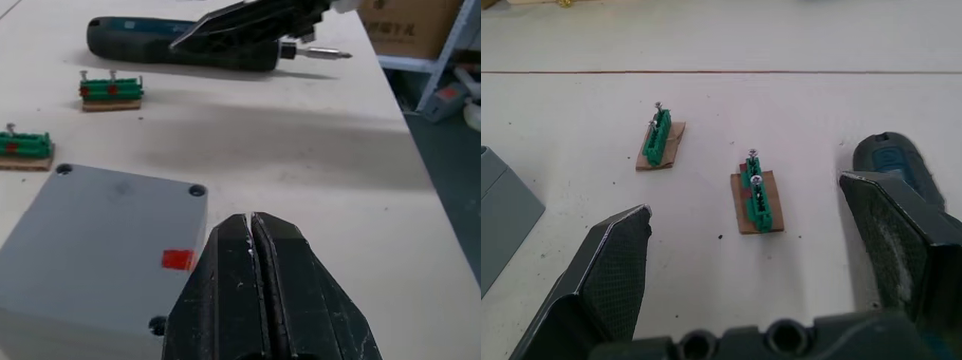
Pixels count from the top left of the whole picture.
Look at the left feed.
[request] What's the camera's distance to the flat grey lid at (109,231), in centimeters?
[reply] Approximately 16.4 centimeters
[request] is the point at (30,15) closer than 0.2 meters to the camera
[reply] Nope
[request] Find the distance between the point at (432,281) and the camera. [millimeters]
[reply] Approximately 236 millimeters
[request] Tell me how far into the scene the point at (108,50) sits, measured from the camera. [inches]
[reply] Approximately 13.9 inches
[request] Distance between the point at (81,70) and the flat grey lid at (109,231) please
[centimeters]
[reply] Approximately 23.9 centimeters
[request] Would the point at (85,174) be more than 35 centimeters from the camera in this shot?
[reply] Nope
